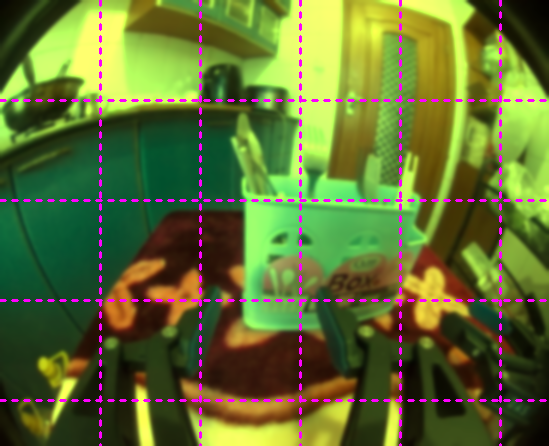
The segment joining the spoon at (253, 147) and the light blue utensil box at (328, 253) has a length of 11.1cm.
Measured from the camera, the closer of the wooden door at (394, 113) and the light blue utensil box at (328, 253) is the light blue utensil box.
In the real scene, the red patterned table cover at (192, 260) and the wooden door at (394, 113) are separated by 150.1cm, point to point.
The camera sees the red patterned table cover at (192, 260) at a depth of 29.1cm.
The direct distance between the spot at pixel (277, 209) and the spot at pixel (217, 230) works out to 25.2cm.
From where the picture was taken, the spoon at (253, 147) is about 17.6cm away.
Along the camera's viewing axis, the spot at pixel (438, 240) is 108.7cm out.
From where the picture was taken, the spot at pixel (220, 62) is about 112.7cm away.
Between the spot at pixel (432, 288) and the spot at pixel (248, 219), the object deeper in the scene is the spot at pixel (432, 288).
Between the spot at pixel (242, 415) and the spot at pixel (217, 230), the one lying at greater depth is the spot at pixel (217, 230).
